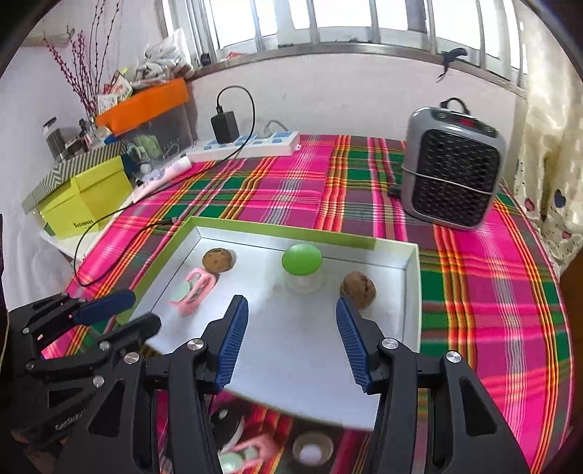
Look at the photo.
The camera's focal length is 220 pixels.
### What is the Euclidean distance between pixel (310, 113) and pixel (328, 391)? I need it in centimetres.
55.7 cm

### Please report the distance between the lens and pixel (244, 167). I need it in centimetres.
38.8 cm

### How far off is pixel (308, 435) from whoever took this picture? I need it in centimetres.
11.3 cm

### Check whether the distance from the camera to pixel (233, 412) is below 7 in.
yes

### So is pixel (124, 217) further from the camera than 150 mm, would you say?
yes

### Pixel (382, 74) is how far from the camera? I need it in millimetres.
366 mm

